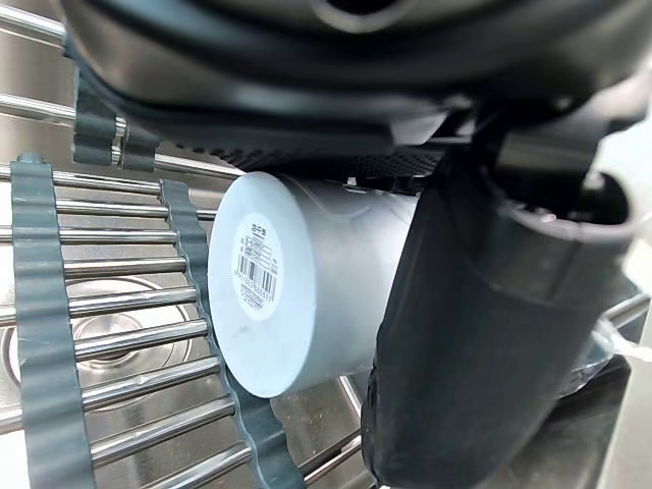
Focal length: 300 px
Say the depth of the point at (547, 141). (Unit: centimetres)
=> about 4.5 centimetres
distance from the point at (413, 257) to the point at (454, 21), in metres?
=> about 0.036 metres
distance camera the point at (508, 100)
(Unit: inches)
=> about 1.8 inches
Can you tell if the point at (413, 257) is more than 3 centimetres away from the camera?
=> yes
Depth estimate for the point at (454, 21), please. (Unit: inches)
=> about 1.5 inches
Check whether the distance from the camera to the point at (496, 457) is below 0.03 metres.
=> no
